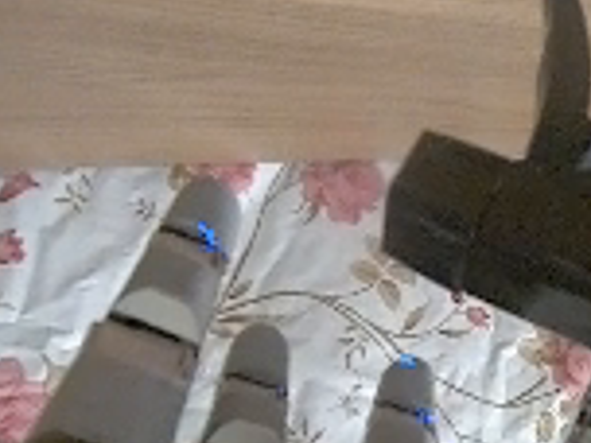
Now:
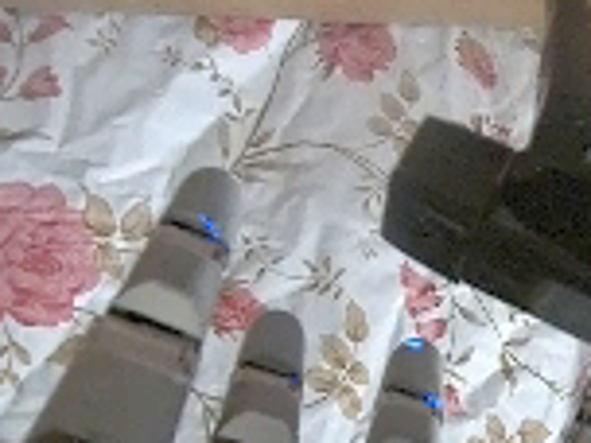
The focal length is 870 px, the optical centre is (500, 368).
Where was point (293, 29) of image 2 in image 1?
[275, 172]
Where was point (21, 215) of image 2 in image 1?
out of view
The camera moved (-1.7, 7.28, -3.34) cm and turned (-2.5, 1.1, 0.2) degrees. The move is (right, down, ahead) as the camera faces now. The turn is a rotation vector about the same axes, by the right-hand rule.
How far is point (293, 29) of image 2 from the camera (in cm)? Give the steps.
Match in image 1: (275, 172)
Lens distortion: small, but non-square pixels can throw off triangulation
Depth by eye ≈ 61.4 cm
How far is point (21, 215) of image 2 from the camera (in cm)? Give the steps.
Match in image 1: out of view, so can't triangulate
Depth by eye ≈ 49.4 cm
